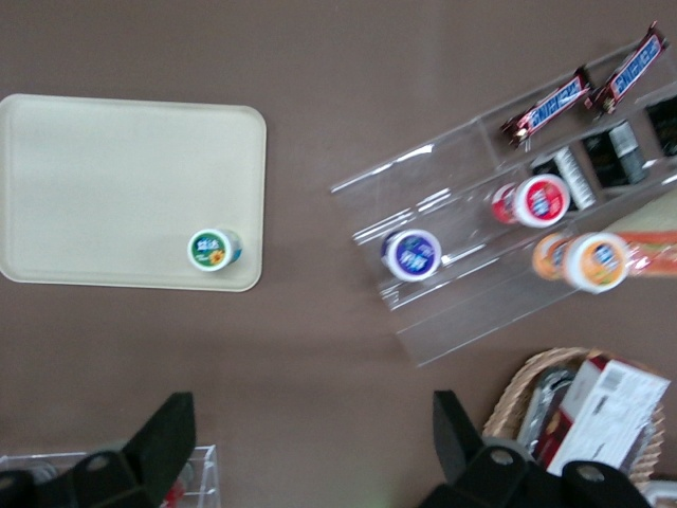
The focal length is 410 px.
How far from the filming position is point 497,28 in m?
0.59

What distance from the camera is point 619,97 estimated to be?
55.6cm

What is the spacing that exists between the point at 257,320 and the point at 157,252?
0.582 feet

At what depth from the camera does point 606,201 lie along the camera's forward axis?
1.703 ft

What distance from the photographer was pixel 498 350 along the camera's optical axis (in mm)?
621

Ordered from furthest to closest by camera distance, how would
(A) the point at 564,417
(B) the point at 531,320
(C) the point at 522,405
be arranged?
(B) the point at 531,320 > (C) the point at 522,405 > (A) the point at 564,417

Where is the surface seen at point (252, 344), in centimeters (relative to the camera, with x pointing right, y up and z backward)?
(-13.6, -13.5, -61.0)

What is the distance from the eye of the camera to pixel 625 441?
51.7cm

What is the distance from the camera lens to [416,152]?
597mm

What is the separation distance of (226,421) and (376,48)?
59.7 cm

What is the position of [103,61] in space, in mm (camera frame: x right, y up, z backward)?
(-343, 275, -576)

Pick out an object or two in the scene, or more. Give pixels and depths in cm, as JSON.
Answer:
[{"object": "green gum", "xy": [211, 248], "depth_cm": 51.9}, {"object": "tray", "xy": [107, 180], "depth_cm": 58.7}]

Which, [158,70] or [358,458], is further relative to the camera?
[358,458]

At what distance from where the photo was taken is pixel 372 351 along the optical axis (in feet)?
2.02

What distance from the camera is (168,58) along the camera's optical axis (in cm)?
57.9

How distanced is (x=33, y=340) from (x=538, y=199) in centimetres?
71.4

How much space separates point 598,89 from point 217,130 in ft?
1.83

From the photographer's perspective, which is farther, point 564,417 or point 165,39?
point 165,39
